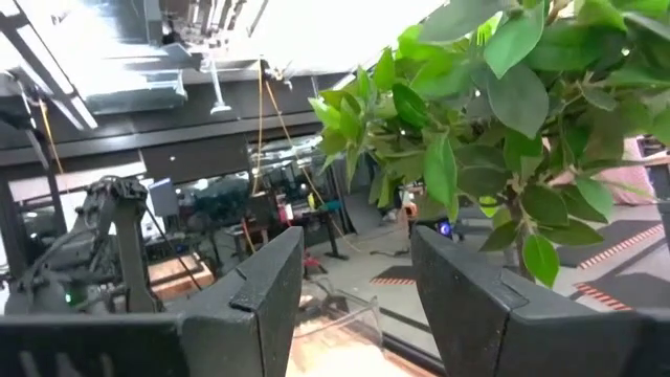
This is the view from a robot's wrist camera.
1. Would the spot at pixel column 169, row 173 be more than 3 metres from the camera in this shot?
Yes.
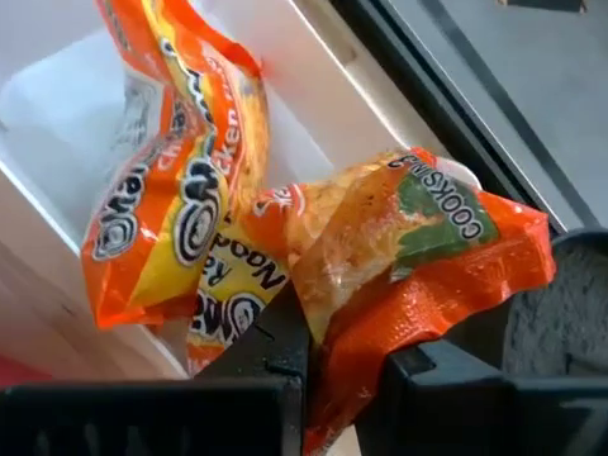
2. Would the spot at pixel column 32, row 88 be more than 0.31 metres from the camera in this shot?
No.
